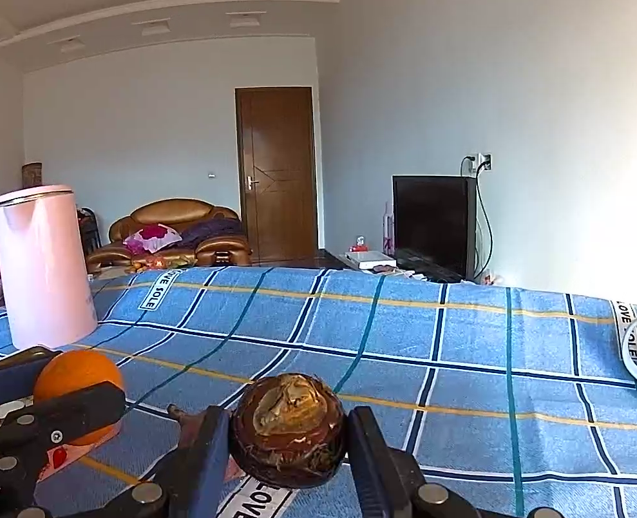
Operator: Find the distance between the surface at (380, 247) and the camera. (in feet) Reply in plain English.
Robot: I'd estimate 10.0 feet.
Operator: The surface at (522, 143) is how far from the camera? (in feet) Reply in plain English.
Robot: Roughly 4.6 feet.
Operator: I'd like to know the distance between the surface at (249, 234) and the surface at (154, 40). (in feet) Reply in plain English.
Robot: 8.5 feet
